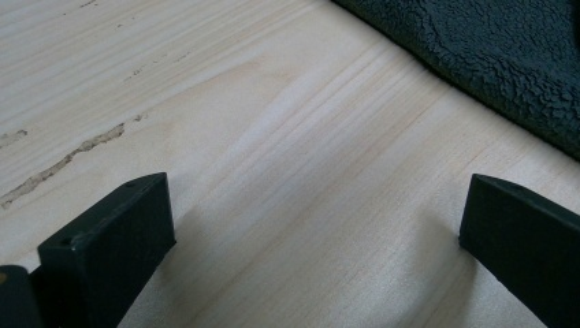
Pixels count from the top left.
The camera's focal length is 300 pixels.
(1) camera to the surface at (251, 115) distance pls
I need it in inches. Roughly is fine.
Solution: 5
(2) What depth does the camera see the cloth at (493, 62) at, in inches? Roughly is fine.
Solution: 5
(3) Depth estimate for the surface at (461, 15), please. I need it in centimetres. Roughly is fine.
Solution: 14
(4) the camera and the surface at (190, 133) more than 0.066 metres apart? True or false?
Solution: true
